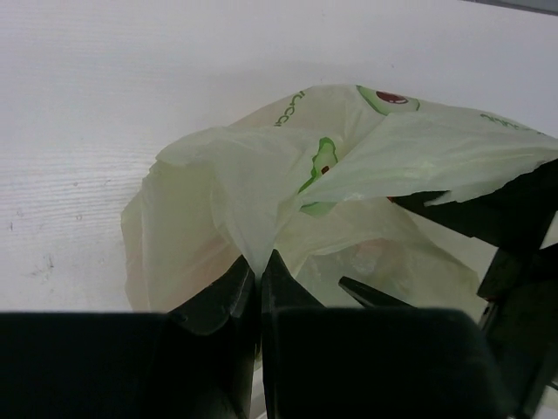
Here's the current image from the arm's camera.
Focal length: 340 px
i need the depth for the spot at pixel 121,142
(in m) Approx. 0.31 meters
The spot at pixel 115,302 and the spot at pixel 324,16: which of them is farther from the lens? The spot at pixel 324,16
Answer this for the image: the spot at pixel 432,50 closer to the camera than the spot at pixel 50,115? Nope
is the spot at pixel 241,294 closer than 0.051 meters to the camera Nope
Distance of the spot at pixel 432,50 relative to the spot at pixel 50,115 in m? Approx. 0.44 meters
